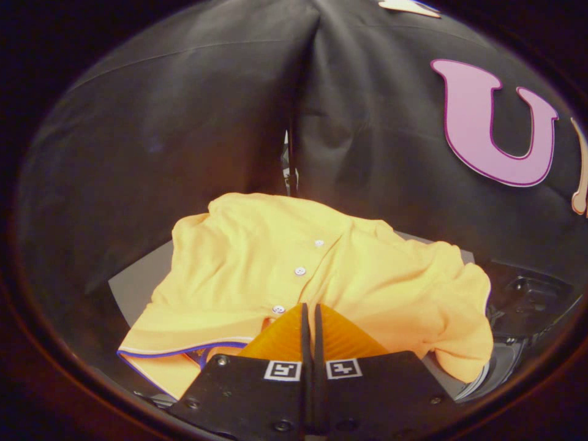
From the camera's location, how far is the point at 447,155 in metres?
0.293

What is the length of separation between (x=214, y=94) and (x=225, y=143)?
0.103 metres

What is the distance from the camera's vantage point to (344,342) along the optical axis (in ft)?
0.265

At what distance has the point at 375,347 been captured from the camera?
72mm

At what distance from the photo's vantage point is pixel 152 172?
0.237 m

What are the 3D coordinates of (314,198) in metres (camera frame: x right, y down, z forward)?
(0.051, -0.064, 0.506)

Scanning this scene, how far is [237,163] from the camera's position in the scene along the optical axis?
1.088 ft

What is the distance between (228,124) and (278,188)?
208mm

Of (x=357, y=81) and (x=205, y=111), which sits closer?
(x=205, y=111)

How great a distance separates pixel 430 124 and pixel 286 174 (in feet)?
1.157

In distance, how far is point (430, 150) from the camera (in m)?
0.314

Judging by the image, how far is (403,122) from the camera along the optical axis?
0.317 metres

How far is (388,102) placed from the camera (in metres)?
0.309

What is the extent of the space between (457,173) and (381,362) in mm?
419

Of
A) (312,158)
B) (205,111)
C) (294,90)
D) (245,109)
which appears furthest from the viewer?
(312,158)

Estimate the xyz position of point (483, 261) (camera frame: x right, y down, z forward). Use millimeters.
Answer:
(453, 108, 311)

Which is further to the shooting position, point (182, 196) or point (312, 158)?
point (312, 158)

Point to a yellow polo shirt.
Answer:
[310,276]
